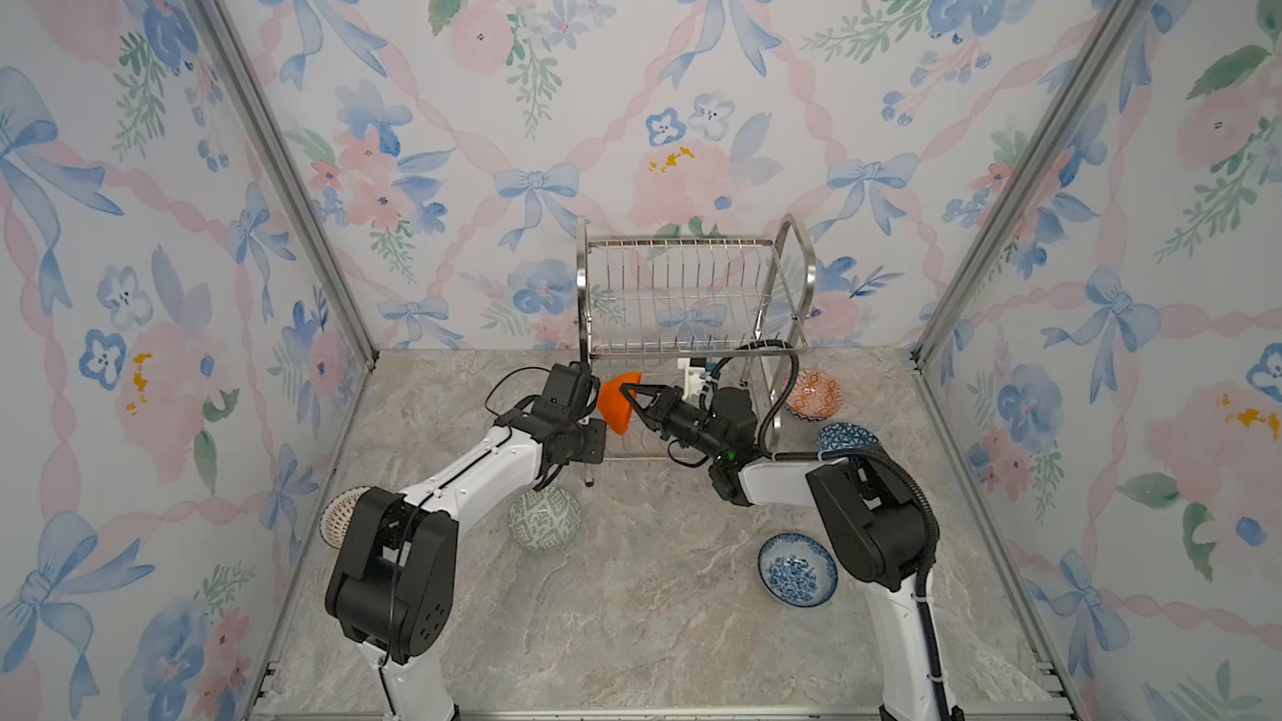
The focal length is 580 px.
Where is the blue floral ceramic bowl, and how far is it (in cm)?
(796, 569), 91.5 cm
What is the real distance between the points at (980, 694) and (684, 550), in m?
0.45
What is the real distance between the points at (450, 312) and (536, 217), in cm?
28.8
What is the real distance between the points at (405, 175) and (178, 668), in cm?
77.2
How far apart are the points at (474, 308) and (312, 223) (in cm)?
31.9
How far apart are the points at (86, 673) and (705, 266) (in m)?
1.06
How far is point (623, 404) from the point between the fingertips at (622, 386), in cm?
3.2
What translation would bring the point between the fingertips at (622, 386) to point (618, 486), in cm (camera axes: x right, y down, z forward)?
-0.7, 17.2, 7.7
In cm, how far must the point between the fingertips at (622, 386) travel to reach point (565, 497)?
20.5
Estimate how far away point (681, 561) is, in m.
0.94
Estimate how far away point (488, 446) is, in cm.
61.5
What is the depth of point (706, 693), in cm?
81.6
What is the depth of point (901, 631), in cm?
61.3
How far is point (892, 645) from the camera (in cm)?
63.1
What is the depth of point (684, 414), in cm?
88.7
